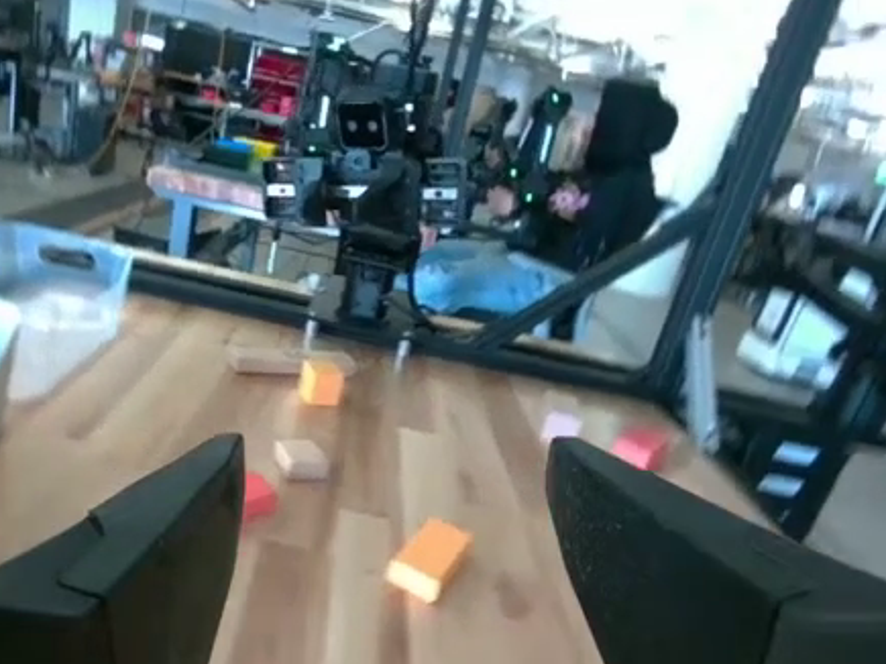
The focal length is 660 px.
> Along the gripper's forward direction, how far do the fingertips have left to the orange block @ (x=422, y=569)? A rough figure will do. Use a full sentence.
Moving straight along its axis, the tool tip reaches the level of the orange block @ (x=422, y=569) after 211 millimeters.
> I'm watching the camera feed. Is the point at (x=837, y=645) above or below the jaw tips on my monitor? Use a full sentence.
The point at (x=837, y=645) appears below the jaw tips in the image.
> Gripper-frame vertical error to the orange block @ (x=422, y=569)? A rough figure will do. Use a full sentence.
From the hand camera's perspective, the orange block @ (x=422, y=569) is offset from the gripper centerline by 185 millimeters down.
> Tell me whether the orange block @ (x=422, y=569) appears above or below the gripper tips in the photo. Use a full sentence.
The orange block @ (x=422, y=569) appears below the gripper tips in the photo.
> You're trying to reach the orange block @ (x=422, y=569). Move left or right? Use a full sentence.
The orange block @ (x=422, y=569) lies to the gripper's right.
